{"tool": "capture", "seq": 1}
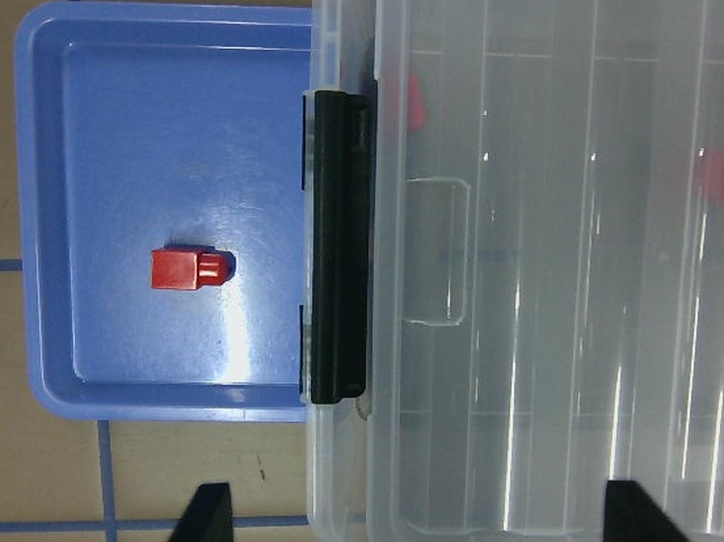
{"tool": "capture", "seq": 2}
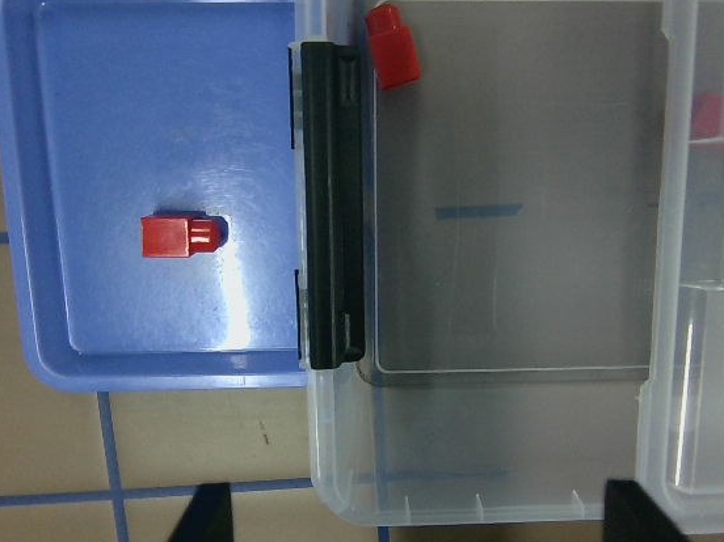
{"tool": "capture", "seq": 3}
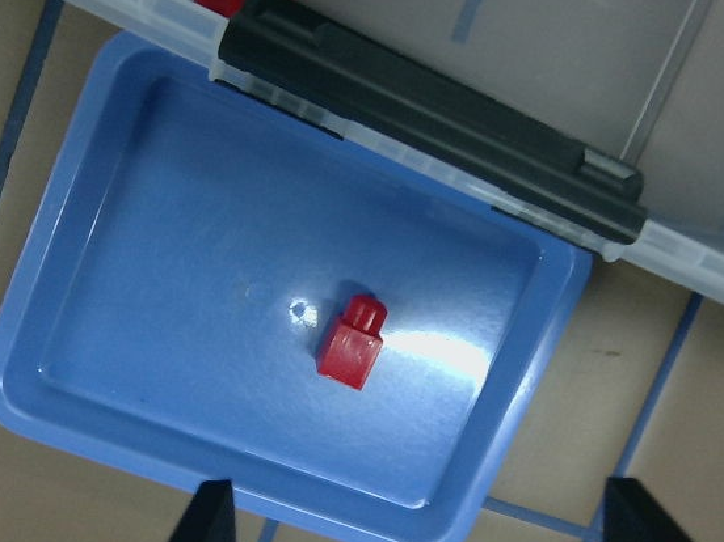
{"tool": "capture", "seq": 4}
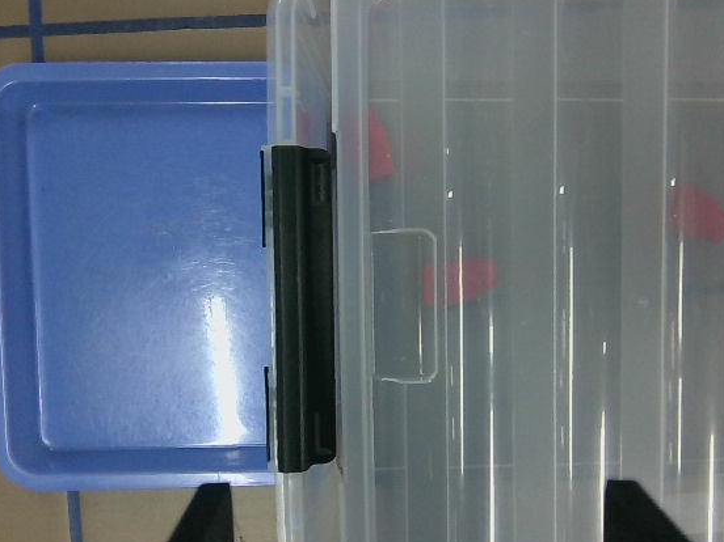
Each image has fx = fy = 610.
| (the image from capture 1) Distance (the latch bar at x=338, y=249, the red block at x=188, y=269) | 0.19 m |
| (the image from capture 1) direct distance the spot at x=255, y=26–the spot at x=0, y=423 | 0.41 m |
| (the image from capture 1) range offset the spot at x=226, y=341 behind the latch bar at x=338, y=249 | 0.18 m |
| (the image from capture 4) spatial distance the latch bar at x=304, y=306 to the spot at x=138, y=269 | 0.23 m |
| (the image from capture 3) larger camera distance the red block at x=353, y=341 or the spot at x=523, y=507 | the spot at x=523, y=507 |
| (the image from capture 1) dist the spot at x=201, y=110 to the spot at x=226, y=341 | 0.20 m |
